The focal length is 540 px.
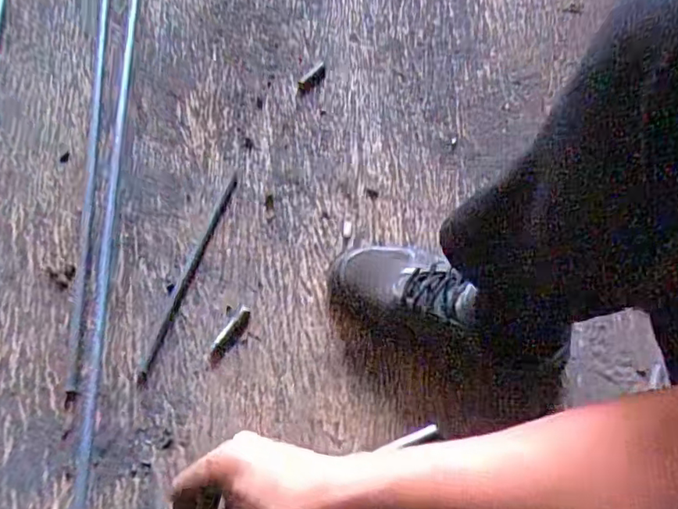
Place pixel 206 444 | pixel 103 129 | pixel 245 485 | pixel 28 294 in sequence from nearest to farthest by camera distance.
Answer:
pixel 245 485
pixel 206 444
pixel 28 294
pixel 103 129

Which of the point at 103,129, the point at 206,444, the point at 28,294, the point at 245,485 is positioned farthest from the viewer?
the point at 103,129

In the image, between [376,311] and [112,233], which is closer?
[376,311]

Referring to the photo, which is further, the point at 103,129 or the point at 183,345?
the point at 103,129

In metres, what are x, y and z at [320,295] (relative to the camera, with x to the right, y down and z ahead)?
(-0.022, 0.050, 0.659)

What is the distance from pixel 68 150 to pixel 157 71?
16.6 cm

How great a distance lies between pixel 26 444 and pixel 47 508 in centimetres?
7.5

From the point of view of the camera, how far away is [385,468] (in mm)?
348

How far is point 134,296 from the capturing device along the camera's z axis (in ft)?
2.180

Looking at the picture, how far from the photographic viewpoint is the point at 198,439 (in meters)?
0.603

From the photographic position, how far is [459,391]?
1.915 feet

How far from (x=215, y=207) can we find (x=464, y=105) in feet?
1.244

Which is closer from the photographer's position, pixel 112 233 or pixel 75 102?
pixel 112 233

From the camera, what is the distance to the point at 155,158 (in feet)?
2.382

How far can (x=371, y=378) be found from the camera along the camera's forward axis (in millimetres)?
627

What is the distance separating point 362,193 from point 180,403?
34.0cm

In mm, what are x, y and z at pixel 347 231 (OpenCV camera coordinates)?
(11, -29, 691)

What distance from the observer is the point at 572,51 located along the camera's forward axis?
30.56 inches

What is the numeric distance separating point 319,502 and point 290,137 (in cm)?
51.7

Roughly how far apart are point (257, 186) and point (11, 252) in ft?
1.057

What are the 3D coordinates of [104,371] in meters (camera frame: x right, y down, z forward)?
(-0.274, 0.136, 0.631)

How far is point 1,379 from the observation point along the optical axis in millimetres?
634

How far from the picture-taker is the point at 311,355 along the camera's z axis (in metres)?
0.640
